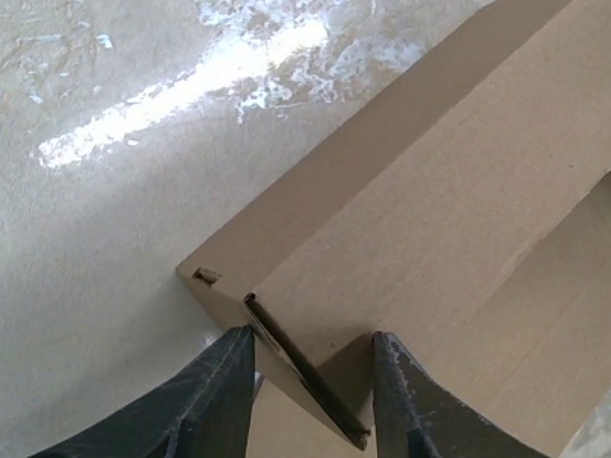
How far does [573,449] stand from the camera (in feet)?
0.951

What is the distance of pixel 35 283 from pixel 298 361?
0.357ft

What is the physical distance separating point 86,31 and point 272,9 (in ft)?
0.224

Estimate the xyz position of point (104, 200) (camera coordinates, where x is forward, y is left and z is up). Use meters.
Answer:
(0.210, 0.069, 0.010)

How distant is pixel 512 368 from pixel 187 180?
17.2cm

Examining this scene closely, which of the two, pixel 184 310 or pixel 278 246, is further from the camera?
pixel 184 310

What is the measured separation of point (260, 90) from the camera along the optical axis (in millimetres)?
230

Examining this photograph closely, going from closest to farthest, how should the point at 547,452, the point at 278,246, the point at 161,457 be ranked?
1. the point at 161,457
2. the point at 278,246
3. the point at 547,452

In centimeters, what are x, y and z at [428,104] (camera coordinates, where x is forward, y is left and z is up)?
(17.4, -3.6, 3.7)

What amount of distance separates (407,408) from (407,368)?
0.020 m

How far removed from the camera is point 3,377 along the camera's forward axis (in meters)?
0.199

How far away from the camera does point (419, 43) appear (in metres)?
0.254

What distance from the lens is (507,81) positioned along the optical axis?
0.528ft

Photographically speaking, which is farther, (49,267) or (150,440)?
(49,267)

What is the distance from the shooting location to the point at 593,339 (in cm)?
29.2

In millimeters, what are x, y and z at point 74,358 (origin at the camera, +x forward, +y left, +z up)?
(207, 79, -44)

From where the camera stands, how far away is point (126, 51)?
0.696 feet

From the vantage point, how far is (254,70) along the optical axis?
22.8cm

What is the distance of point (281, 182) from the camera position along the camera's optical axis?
0.726 feet

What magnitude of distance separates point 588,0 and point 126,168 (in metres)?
0.159

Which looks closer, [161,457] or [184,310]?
[161,457]

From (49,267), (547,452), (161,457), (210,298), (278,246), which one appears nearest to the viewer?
(161,457)

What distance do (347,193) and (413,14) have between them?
13.6 centimetres
